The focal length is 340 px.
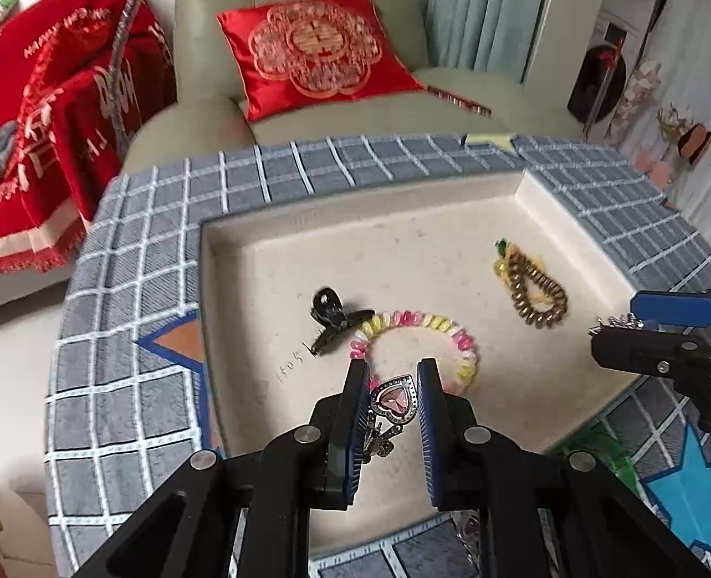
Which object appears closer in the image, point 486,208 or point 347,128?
point 486,208

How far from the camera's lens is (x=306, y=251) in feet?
0.808

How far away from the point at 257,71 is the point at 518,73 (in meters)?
0.764

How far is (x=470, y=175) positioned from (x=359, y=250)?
12.0cm

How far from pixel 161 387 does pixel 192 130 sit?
1.587 ft

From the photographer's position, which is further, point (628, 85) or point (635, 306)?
point (628, 85)

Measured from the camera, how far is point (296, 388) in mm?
182

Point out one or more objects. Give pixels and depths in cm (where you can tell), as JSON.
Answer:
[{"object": "white tray", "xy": [257, 257], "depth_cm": 24.1}, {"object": "bronze coil hair tie", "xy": [537, 293]}, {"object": "pink heart brooch", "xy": [394, 398], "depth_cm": 13.0}, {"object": "red cushion", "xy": [312, 47], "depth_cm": 62.2}]

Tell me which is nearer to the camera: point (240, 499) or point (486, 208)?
point (240, 499)

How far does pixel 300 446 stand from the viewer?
77 millimetres

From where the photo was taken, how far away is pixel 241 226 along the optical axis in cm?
23.3

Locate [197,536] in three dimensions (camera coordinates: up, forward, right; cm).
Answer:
(-4.7, 4.8, -3.2)

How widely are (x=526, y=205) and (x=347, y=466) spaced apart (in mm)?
304

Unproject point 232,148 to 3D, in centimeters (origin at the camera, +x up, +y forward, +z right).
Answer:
(22.1, 49.1, -20.2)

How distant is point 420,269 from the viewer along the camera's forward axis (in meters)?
0.239

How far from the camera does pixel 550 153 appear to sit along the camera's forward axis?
0.383 meters

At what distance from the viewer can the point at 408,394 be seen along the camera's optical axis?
128 mm

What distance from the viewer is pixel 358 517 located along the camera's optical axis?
0.465 ft
